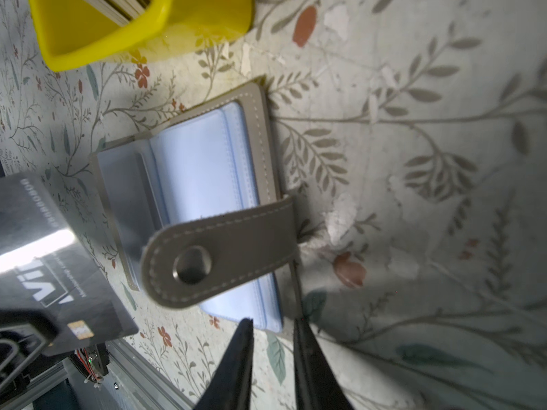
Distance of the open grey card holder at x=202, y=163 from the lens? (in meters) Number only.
0.105
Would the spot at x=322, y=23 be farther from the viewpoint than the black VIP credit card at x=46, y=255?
Nope.
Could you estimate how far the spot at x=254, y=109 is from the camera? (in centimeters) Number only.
8.7
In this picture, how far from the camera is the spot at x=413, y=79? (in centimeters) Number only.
6.1
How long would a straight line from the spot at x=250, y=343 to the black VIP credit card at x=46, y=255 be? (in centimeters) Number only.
9.4
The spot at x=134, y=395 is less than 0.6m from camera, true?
Yep.
